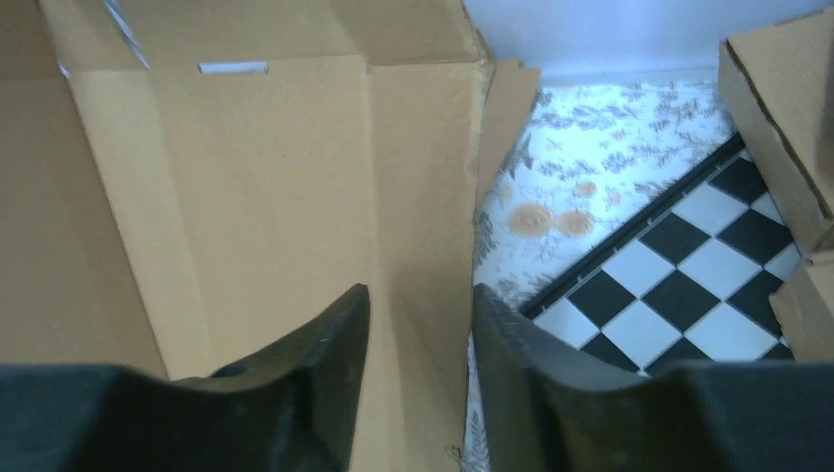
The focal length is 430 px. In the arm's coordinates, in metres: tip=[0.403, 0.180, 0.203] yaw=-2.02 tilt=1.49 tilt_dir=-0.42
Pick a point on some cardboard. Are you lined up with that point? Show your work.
Cardboard: pixel (804, 299)
Where the gripper would land, going straight down: (418, 293)
Offset right in the picture ≈ 0.167 m
Offset up in the picture ≈ 0.035 m
Picture right, in the arm's axes = (cos(yaw), sin(yaw)) = (cos(-2.02), sin(-2.02)) = (-0.434, -0.901)
Picture up, in the arm's axes = (-sin(yaw), cos(yaw)) = (0.901, -0.434)
Move = offset right * picture right + offset up * picture up = 0.167 * (-0.434, -0.901) + 0.035 * (0.901, -0.434) = (-0.041, -0.166) m
New position = tip + move = (0.403, 0.180) + (-0.041, -0.166) = (0.362, 0.014) m
Length of the move = sqrt((-0.041)^2 + (-0.166)^2) = 0.171 m
Lined up (within 0.02 m)? 0.171 >= 0.02, so no
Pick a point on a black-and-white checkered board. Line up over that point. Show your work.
Black-and-white checkered board: pixel (670, 305)
Where the gripper would land, going straight down: (418, 293)
Offset right in the picture ≈ 0.110 m
Offset up in the picture ≈ 0.059 m (measured parallel to the ground, though from here the point appears below the landing spot)
Picture right, in the arm's axes = (cos(yaw), sin(yaw)) = (cos(-2.02), sin(-2.02)) = (-0.434, -0.901)
Picture up, in the arm's axes = (-sin(yaw), cos(yaw)) = (0.901, -0.434)
Move = offset right * picture right + offset up * picture up = 0.110 * (-0.434, -0.901) + 0.059 * (0.901, -0.434) = (0.005, -0.125) m
New position = tip + move = (0.403, 0.180) + (0.005, -0.125) = (0.408, 0.055) m
Length of the move = sqrt(0.005^2 + (-0.125)^2) = 0.125 m
Lined up already (within 0.02 m)? 0.125 >= 0.02, so no
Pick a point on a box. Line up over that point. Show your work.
Box: pixel (777, 58)
Where the gripper would land, going straight down: (418, 293)
Offset right in the picture ≈ 0.224 m
Offset up in the picture ≈ 0.208 m
Picture right, in the arm's axes = (cos(yaw), sin(yaw)) = (cos(-2.02), sin(-2.02)) = (-0.434, -0.901)
Picture up, in the arm's axes = (-sin(yaw), cos(yaw)) = (0.901, -0.434)
Move = offset right * picture right + offset up * picture up = 0.224 * (-0.434, -0.901) + 0.208 * (0.901, -0.434) = (0.090, -0.292) m
New position = tip + move = (0.403, 0.180) + (0.090, -0.292) = (0.493, -0.112) m
Length of the move = sqrt(0.090^2 + (-0.292)^2) = 0.306 m
Lined up already (within 0.02 m)? 0.306 >= 0.02, so no
